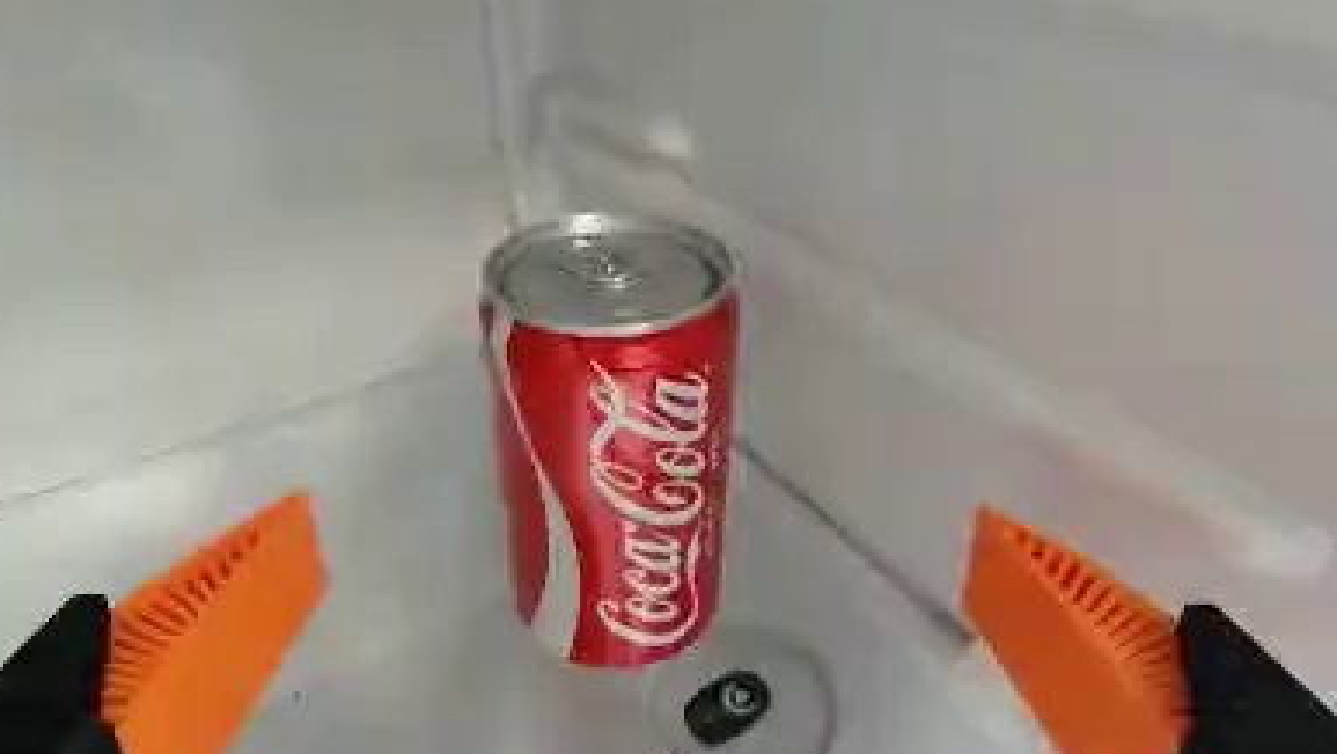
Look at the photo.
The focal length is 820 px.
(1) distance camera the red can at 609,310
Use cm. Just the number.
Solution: 16.4
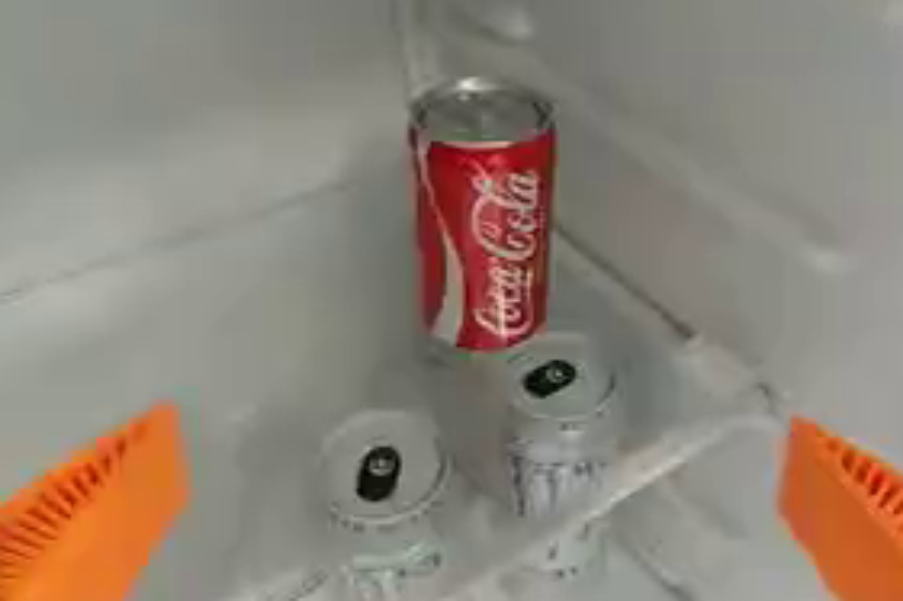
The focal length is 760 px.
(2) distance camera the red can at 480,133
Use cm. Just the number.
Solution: 27.7
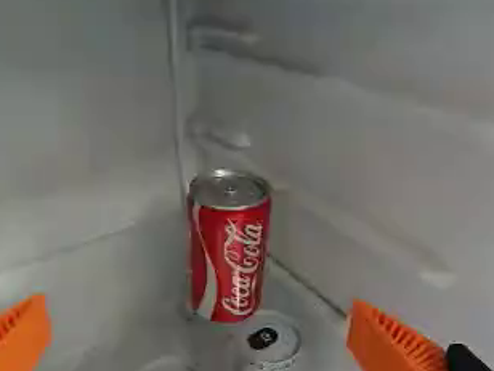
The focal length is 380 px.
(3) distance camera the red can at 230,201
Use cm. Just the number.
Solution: 24.2
